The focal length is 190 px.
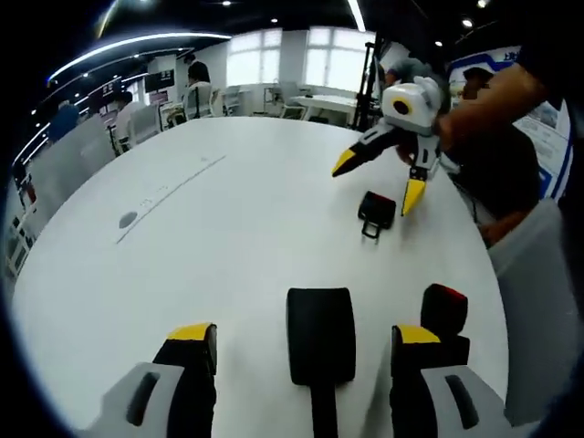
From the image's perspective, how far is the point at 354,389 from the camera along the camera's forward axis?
113mm

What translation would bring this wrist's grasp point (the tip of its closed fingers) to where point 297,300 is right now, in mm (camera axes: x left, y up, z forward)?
(6, 7, 26)

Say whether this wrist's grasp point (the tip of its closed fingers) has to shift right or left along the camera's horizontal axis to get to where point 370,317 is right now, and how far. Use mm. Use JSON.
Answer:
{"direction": "right", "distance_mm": 60}

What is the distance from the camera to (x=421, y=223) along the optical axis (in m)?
0.266

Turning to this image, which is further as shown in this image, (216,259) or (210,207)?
(210,207)

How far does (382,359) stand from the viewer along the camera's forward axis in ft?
0.428

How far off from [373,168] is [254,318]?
377 millimetres

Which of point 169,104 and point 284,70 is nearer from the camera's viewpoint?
point 169,104

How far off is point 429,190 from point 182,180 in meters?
0.513

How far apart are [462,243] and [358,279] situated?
8.70 inches

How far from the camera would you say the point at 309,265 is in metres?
0.199

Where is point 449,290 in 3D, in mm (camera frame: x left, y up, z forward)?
(-148, -57, 146)

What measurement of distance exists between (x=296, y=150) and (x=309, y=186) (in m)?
0.167

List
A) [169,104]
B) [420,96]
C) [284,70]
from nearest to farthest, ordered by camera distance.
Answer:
[420,96] < [169,104] < [284,70]

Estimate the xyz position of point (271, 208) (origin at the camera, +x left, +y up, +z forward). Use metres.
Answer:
(0.041, 0.034, 0.259)

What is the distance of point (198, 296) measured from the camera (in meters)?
0.161

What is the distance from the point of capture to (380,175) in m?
0.367

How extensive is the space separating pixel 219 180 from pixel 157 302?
229 millimetres

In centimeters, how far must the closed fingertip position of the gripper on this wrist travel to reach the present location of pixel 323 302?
2.9

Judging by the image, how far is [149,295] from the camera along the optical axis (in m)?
0.150

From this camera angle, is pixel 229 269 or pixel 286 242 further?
pixel 286 242

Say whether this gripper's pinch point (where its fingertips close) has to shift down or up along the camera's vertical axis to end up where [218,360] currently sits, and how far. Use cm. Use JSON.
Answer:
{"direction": "down", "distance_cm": 4.5}

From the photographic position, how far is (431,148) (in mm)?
202

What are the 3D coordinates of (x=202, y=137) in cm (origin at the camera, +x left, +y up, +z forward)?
(31.5, 30.5, 50.0)

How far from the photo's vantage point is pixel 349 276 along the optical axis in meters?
0.192

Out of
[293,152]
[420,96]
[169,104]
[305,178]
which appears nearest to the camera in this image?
[420,96]

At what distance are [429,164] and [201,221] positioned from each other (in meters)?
0.311
